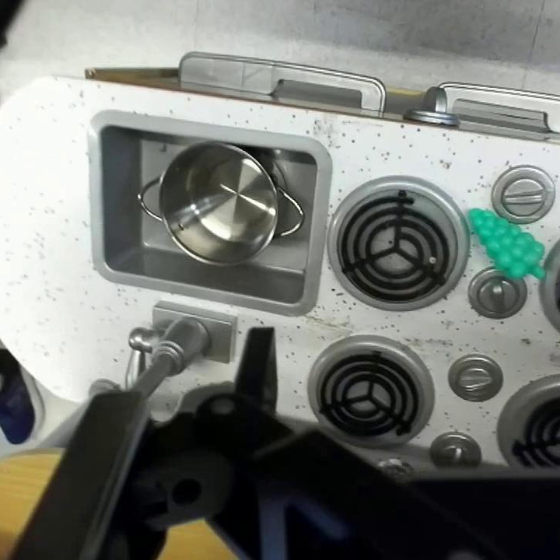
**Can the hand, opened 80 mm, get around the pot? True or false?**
False

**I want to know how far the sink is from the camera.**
Around 617 mm

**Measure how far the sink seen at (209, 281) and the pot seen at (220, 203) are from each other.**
Around 86 mm

